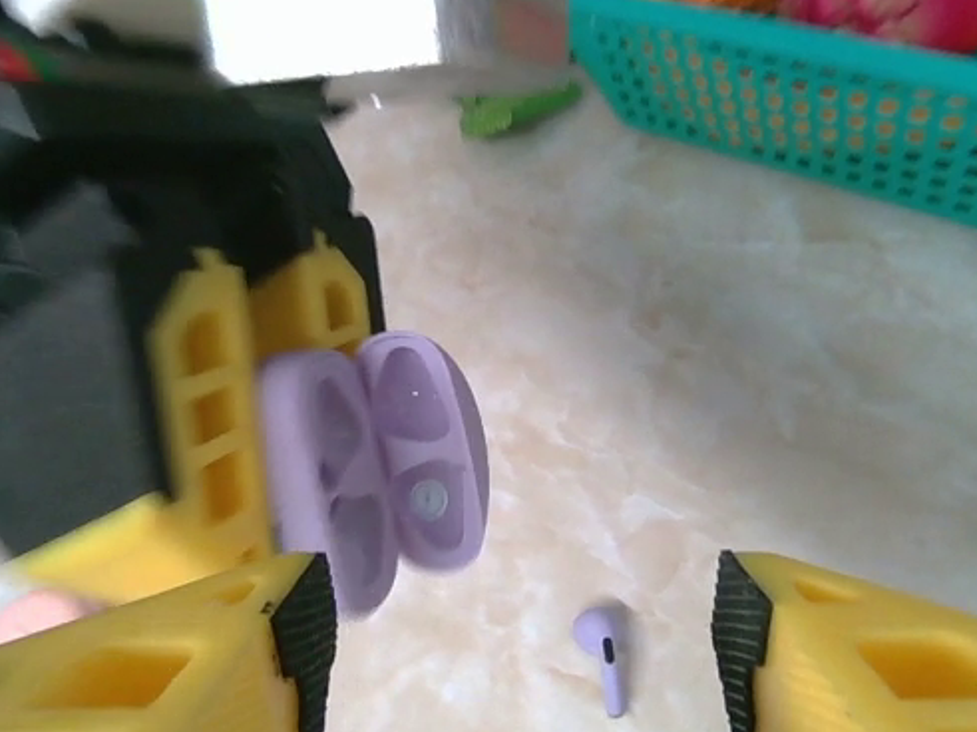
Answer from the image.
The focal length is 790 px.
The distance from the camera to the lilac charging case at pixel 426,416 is 14.7cm.
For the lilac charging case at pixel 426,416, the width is 2.0cm.
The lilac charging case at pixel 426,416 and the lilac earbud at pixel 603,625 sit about 14.5cm from each other.
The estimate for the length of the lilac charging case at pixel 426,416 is 4.6cm.
